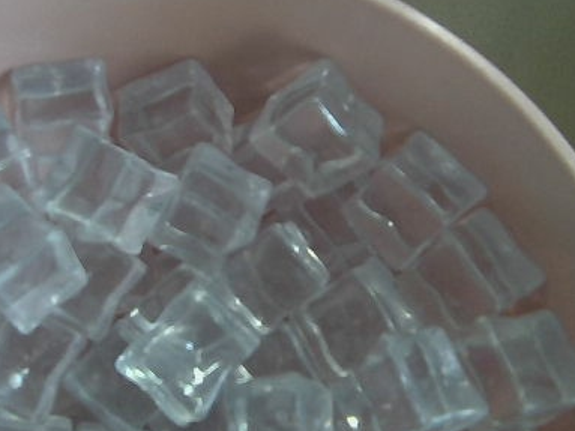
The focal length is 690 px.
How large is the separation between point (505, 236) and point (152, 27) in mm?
96

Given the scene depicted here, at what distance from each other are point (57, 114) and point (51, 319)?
0.049 metres

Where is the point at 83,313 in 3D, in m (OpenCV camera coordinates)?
(-0.048, 0.023, 0.162)

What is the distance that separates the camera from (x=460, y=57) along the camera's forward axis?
0.485ft

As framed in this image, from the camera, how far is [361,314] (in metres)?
0.167

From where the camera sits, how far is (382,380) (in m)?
0.164

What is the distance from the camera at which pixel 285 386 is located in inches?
6.51

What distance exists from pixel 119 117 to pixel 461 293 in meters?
0.094

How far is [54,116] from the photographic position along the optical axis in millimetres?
164

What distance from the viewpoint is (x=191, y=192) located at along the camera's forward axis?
0.560 feet

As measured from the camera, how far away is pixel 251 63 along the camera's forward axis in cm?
17.2

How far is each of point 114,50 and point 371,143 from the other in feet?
0.217

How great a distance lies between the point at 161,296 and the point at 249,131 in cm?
4.6

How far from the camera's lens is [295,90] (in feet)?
0.553

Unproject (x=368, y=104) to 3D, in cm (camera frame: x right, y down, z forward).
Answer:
(2.0, -2.7, 17.0)

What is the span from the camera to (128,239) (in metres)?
0.166

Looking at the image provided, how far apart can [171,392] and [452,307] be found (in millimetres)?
68

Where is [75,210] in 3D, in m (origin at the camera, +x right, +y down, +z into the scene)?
(-0.051, -0.001, 0.163)
